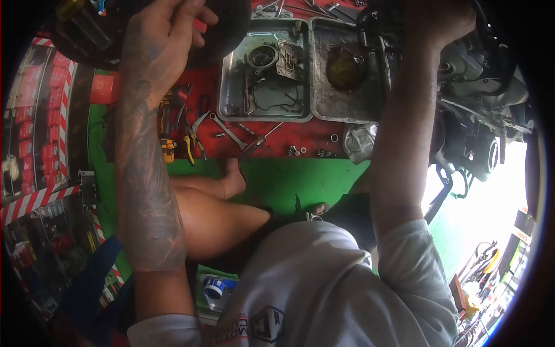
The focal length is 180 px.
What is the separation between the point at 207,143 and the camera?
1.833ft

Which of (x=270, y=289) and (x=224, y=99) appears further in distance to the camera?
(x=224, y=99)

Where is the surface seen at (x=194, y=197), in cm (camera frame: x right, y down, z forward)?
(-13.2, 3.8, 29.6)

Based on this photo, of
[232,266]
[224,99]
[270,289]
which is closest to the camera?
[270,289]

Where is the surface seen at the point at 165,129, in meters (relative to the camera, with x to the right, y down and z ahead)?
(-0.342, -0.154, 0.500)

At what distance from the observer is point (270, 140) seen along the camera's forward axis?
552mm

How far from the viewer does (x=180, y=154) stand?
0.58 metres

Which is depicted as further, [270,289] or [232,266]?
[232,266]

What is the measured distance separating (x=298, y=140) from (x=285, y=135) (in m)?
0.04

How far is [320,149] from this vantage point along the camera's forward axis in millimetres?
548

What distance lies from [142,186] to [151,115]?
0.07 metres

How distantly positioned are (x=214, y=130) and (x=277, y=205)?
0.42m

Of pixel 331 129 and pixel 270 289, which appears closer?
pixel 270 289

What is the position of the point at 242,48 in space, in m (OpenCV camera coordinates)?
(-0.093, -0.442, 0.494)

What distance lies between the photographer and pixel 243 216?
1.211 feet

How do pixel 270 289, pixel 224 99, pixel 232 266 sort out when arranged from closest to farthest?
pixel 270 289
pixel 232 266
pixel 224 99

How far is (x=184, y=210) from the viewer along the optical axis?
261mm

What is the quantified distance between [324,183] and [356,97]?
37.0 centimetres

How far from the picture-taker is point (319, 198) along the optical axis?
73.0 cm

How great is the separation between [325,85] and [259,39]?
28.4 cm

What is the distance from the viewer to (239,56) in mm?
491

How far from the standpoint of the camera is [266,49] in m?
0.44

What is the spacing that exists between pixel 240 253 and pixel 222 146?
347 mm
